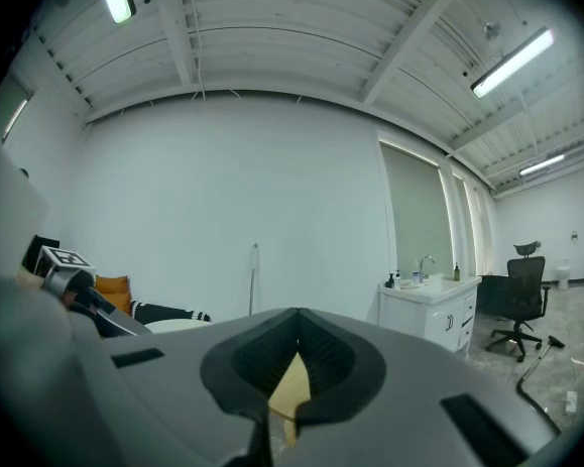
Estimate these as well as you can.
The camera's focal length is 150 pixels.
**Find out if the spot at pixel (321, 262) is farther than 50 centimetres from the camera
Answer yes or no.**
yes

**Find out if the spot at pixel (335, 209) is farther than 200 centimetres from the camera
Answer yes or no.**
no

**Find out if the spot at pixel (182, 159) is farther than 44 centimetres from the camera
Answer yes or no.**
yes

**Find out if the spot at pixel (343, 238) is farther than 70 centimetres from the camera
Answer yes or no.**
yes

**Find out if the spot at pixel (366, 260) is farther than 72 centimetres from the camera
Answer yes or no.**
yes

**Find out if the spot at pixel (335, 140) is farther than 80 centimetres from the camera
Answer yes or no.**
yes

